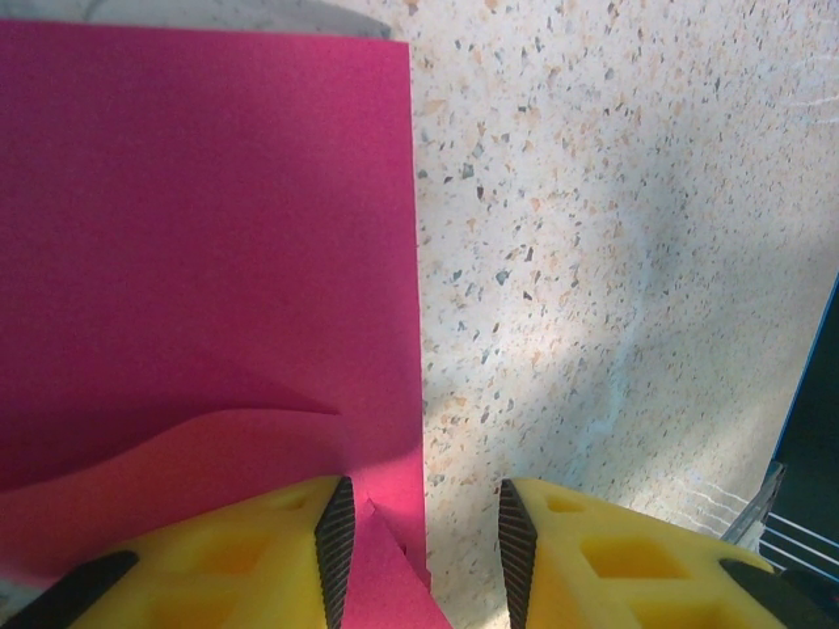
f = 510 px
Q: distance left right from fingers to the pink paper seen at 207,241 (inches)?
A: Left: 1 in.
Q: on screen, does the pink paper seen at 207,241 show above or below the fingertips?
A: Above.
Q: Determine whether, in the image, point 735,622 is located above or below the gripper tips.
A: Below.
